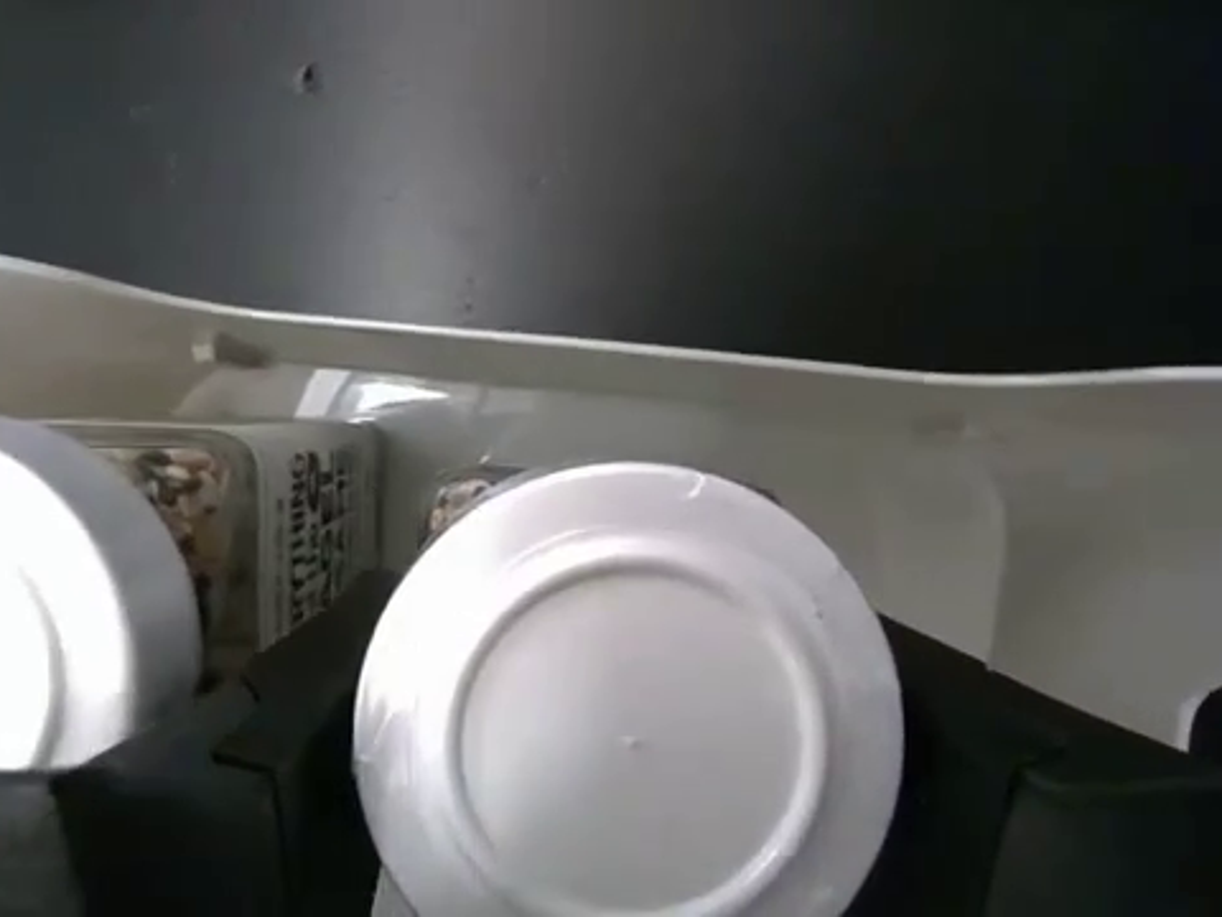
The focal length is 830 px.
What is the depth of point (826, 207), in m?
0.17
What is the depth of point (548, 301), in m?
0.18
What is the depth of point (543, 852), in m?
0.07
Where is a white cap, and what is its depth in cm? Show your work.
Location: (630, 717)
Edges: (360, 690), (897, 690)
Span in the image = 897 - 360 = 537 px
Real span ≈ 4.5 cm
Distance from the camera = focal length · real span / span in the image = 830 · 4.5 / 537 = 7.0 cm
